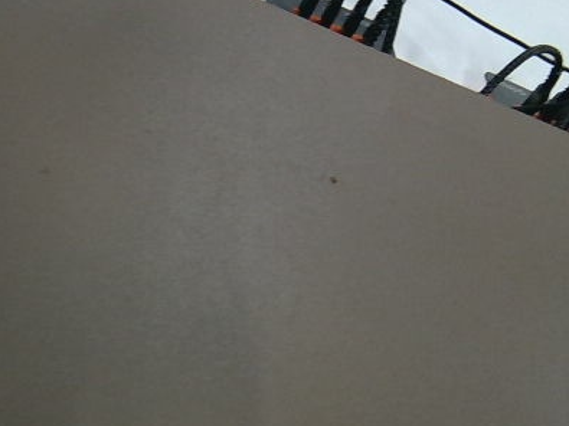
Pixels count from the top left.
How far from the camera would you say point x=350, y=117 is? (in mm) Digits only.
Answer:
305
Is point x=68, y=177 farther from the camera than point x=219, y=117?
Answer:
No.
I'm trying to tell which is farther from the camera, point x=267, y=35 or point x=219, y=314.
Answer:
point x=267, y=35
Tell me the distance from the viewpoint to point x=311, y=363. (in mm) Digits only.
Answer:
249
